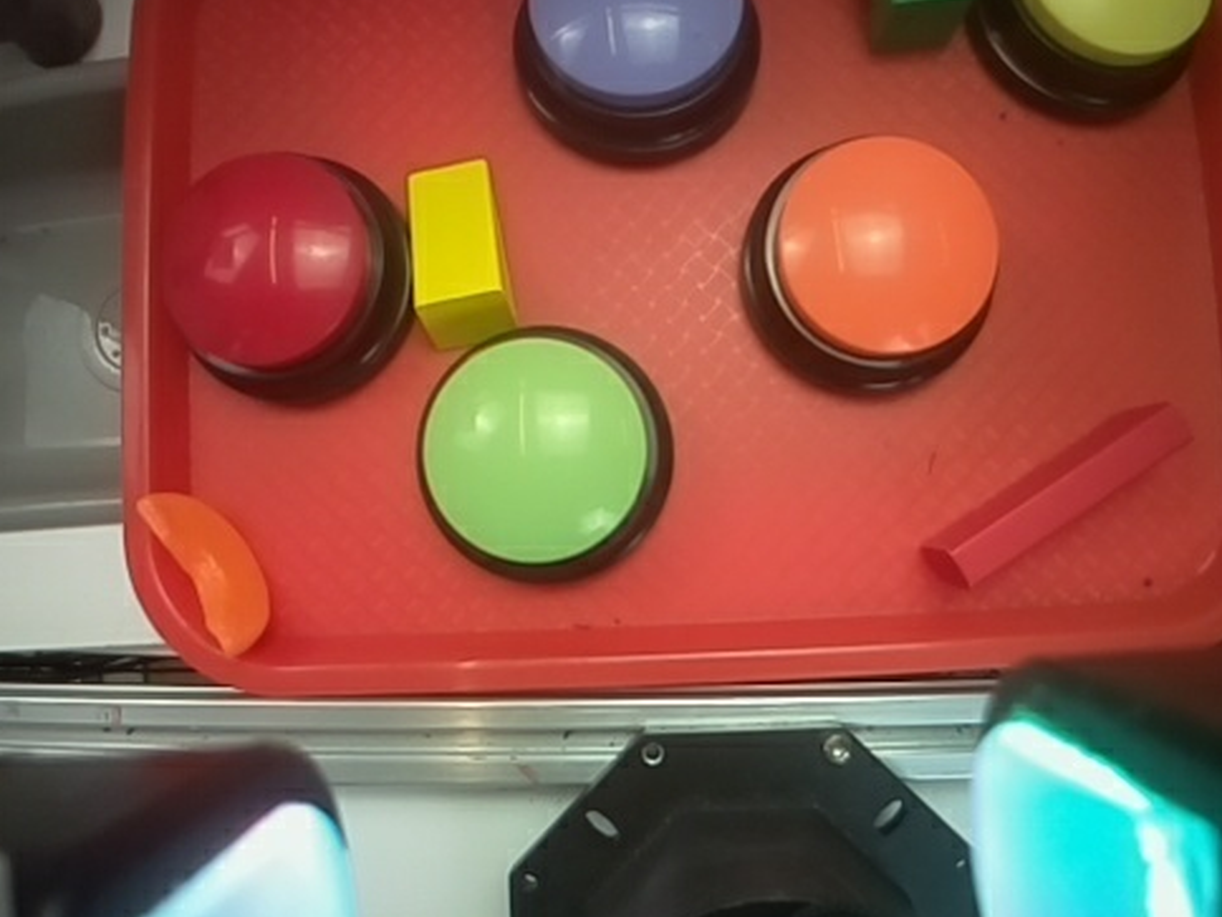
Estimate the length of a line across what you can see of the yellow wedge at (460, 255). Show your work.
Physical size ≈ 3.1 cm
Edges: (412, 264), (502, 248)
Size in pixels = √((502 - 412)² + (264 - 248)²) = 91 px
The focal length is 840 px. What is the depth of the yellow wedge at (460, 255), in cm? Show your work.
Distance = focal length × physical size / size in pixels = 840 × 3.1 / 91 = 28.6 cm
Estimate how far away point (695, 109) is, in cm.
27.8
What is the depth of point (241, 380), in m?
0.286
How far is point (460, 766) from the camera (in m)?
0.288
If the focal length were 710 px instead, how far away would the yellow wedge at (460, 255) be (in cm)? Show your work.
Distance = focal length × physical size / size in pixels = 710 × 3.1 / 91 = 24.2 cm
